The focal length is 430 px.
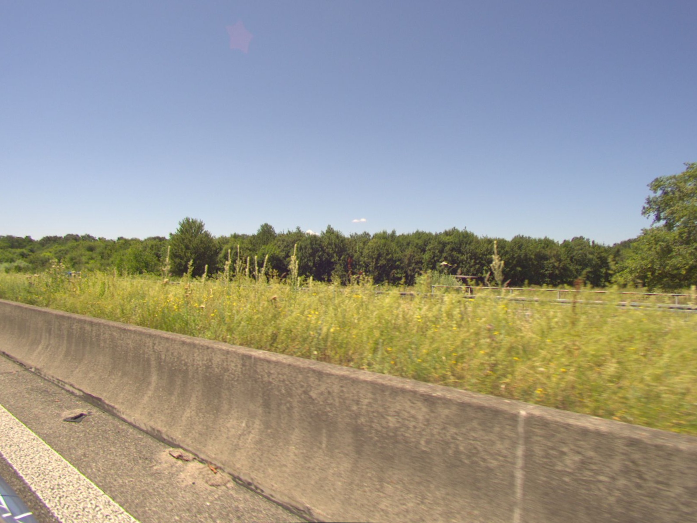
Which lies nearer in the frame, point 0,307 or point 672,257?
point 0,307

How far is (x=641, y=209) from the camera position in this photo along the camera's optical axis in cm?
3900

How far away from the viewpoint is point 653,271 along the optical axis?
139 feet

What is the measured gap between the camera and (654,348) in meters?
2.88

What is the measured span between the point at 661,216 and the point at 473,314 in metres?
43.1

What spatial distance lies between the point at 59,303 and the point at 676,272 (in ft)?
152

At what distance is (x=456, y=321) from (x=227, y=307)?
15.7ft

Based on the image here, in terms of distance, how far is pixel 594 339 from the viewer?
2.83 metres

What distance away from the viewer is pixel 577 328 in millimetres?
3300

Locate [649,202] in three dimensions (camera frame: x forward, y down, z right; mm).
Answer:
(38151, -4930, 25671)

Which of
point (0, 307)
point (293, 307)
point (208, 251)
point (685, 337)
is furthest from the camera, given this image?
point (208, 251)

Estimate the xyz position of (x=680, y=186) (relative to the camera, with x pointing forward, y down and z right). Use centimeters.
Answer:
(3780, -618, 2800)

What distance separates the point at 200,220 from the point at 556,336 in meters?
79.8

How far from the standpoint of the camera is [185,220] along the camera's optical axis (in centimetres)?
7747

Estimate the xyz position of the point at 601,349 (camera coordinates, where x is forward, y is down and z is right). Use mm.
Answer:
(2705, 521, 1534)

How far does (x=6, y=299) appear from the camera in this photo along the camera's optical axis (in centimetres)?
779

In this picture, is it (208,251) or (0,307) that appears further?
(208,251)

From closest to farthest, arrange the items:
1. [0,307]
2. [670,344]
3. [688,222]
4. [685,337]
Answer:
[670,344] < [685,337] < [0,307] < [688,222]

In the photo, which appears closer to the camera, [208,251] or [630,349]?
[630,349]

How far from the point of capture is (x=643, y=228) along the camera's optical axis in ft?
134

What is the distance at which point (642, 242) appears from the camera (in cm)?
3973

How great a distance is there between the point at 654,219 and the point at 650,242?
2.03m

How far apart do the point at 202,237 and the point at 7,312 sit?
69.7 m
